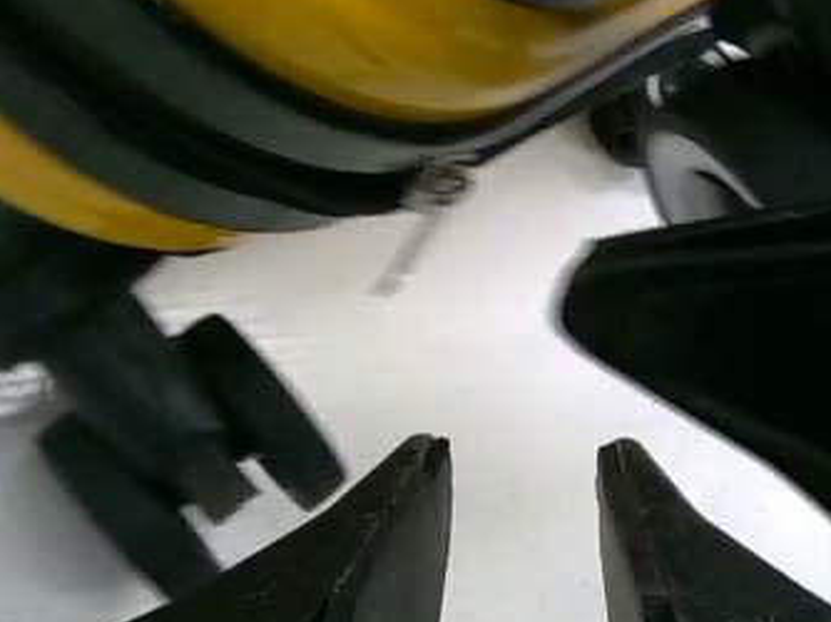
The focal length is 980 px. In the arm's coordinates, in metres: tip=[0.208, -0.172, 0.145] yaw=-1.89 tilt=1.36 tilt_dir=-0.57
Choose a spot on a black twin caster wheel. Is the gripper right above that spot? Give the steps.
Black twin caster wheel: pixel (165, 421)
Going straight down, the gripper lands at: (165, 534)
Offset right in the picture ≈ -0.011 m
Offset up in the picture ≈ 0.021 m
Picture right, in the arm's axes = (cos(yaw), sin(yaw)) = (cos(-1.89), sin(-1.89)) = (-0.314, -0.949)
Picture up, in the arm's axes = (-sin(yaw), cos(yaw)) = (0.949, -0.314)
Move = offset right × picture right + offset up × picture up = -0.011 × (-0.314, -0.949) + 0.021 × (0.949, -0.314) = (0.023, 0.004) m
New position = tip + move = (0.208, -0.172) + (0.023, 0.004) = (0.231, -0.168) m
Distance to move = √(0.023² + 0.004²) = 0.023 m
Lined up (within 0.02 m)? 0.023 ≥ 0.02, so no
